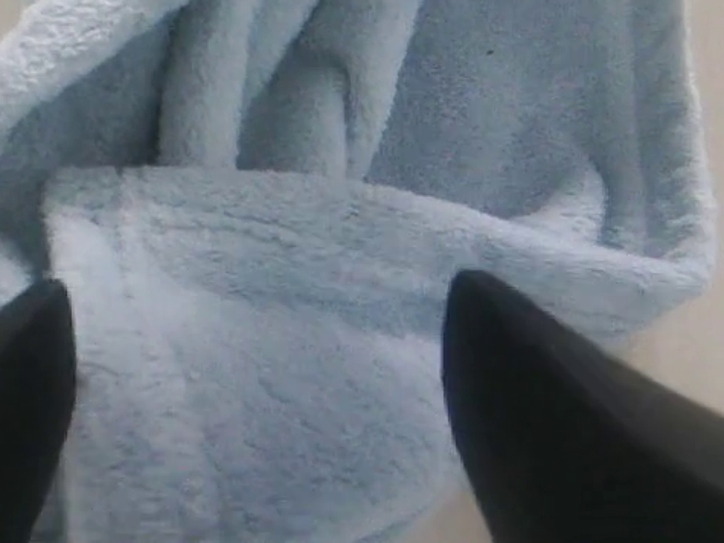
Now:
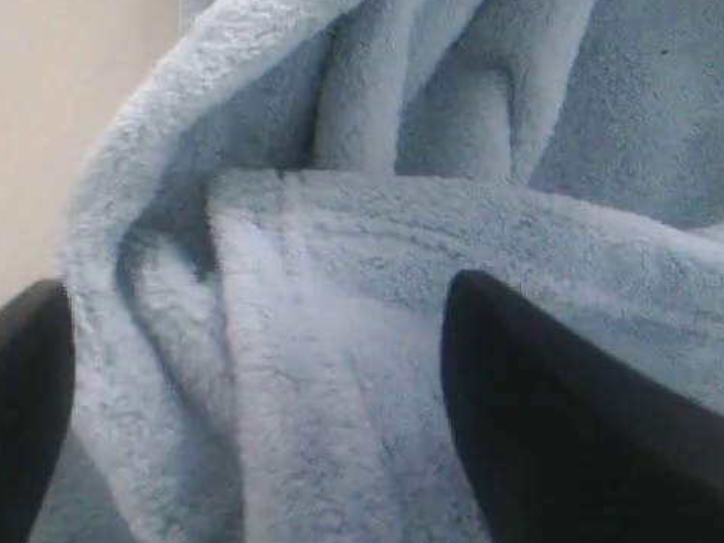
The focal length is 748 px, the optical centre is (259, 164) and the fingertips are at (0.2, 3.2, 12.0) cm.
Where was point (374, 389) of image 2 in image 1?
[200, 380]
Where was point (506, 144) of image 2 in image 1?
[342, 138]
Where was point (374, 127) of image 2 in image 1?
[213, 123]
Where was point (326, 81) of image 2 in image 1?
[168, 77]
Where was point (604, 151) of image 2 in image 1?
[438, 145]
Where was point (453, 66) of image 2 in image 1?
[294, 63]
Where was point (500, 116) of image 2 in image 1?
[336, 112]
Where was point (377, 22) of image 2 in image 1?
[213, 18]
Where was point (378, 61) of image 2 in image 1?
[216, 58]
